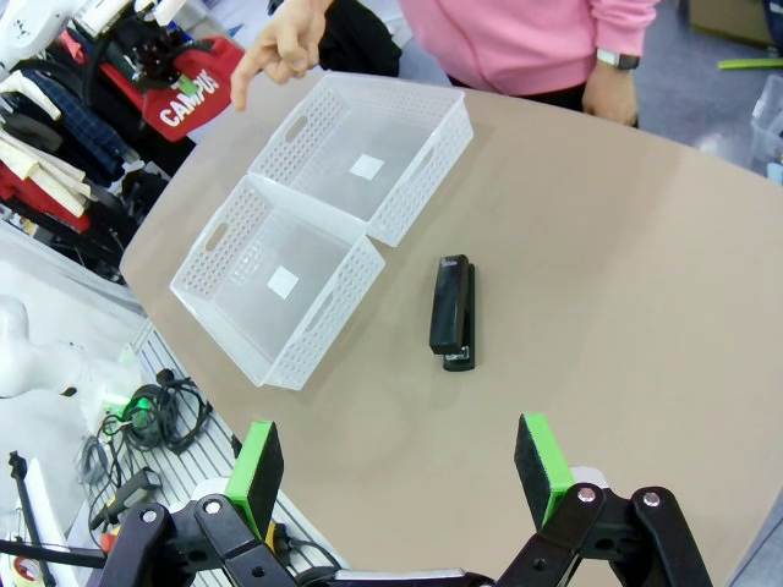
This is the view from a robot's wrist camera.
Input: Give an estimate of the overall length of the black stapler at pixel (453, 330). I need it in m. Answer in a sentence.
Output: In real life, the black stapler at pixel (453, 330) is about 0.117 m long.
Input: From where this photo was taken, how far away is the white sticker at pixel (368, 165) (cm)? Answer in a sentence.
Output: The distance from the camera to the white sticker at pixel (368, 165) is 63.2 cm.
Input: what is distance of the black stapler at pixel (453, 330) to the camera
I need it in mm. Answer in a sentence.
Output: The range from the camera to the black stapler at pixel (453, 330) is 411 mm.
